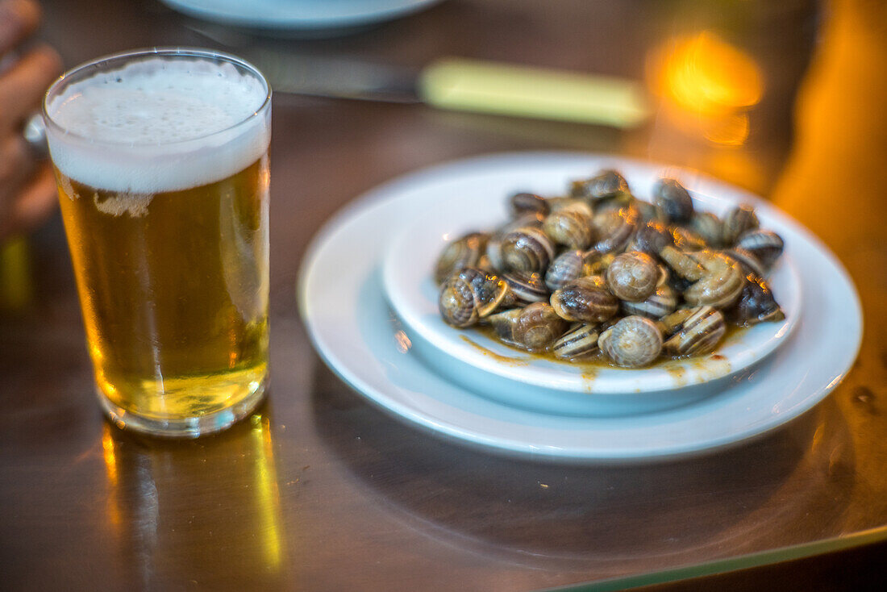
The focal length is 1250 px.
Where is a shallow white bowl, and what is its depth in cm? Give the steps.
Location: (555, 374)
Edge pixels: (384, 275), (792, 328)
Apparent size = √((792 − 384)² + (328 − 275)²) = 411 px
Actual size ≈ 13.3 cm
Depth = focal length × actual size / apparent size = 1250 × 13.3 / 411 = 40.5 cm
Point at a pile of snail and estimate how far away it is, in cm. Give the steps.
Location: (613, 273)
Edge pixels: (435, 279), (770, 268)
Apparent size = √((770 − 435)² + (279 − 268)²) = 335 px
Actual size ≈ 11.0 cm
Depth = focal length × actual size / apparent size = 1250 × 11.0 / 335 = 41.0 cm
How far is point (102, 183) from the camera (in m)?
0.352
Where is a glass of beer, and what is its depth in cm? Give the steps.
Location: (168, 232)
Edge pixels: (151, 52), (186, 435)
Apparent size = √((186 − 151)² + (435 − 52)²) = 385 px
Actual size ≈ 11.5 cm
Depth = focal length × actual size / apparent size = 1250 × 11.5 / 385 = 37.3 cm
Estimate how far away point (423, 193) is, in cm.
49.8
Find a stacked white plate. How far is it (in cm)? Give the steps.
Location: (543, 392)
Edge pixels: (299, 285), (849, 365)
Apparent size = √((849 − 299)² + (365 − 285)²) = 556 px
Actual size ≈ 18.1 cm
Depth = focal length × actual size / apparent size = 1250 × 18.1 / 556 = 40.7 cm
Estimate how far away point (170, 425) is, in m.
0.386
